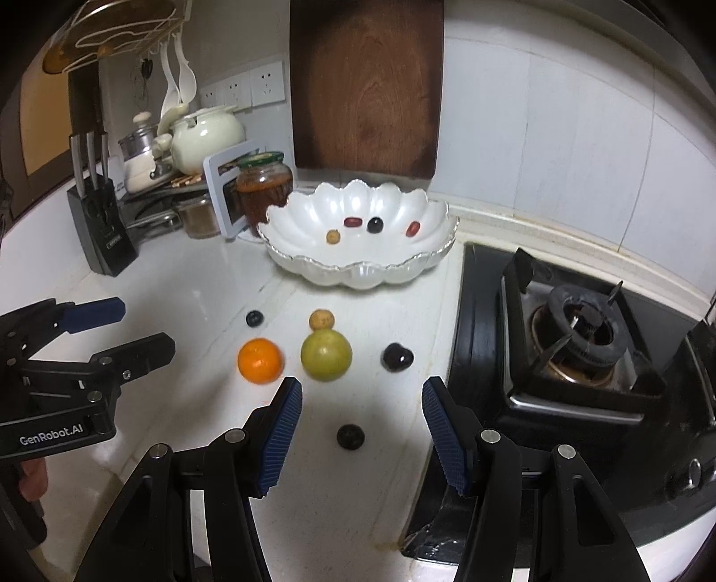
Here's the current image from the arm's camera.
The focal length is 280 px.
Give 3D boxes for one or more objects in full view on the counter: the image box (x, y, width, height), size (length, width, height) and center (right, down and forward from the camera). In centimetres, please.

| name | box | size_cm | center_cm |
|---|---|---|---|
| green round fruit | [301, 329, 51, 52] | [4.3, 3.4, 4.2] | [-2.7, 6.3, 24.4] |

